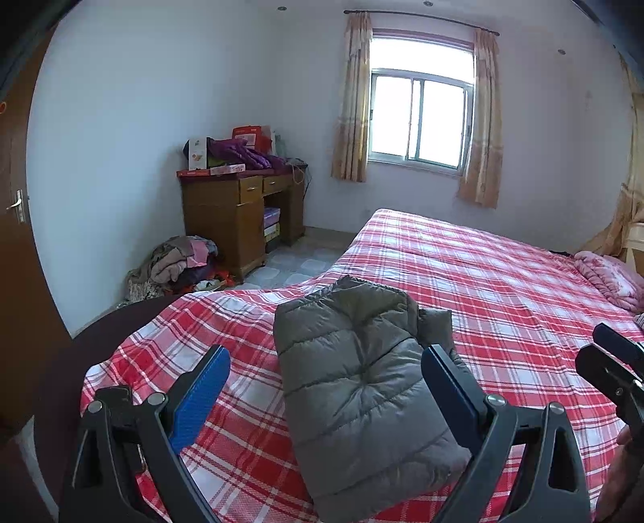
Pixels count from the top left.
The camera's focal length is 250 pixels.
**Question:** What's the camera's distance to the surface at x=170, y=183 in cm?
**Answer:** Approx. 143.8 cm

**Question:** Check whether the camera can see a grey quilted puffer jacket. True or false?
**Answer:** True

